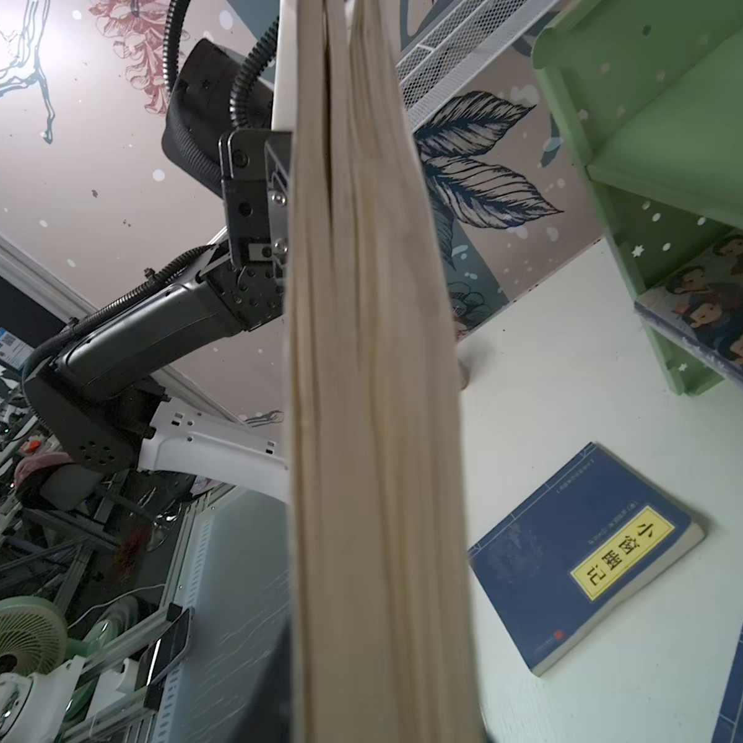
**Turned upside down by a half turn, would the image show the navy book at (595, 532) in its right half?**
no

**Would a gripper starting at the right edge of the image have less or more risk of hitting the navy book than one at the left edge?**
more

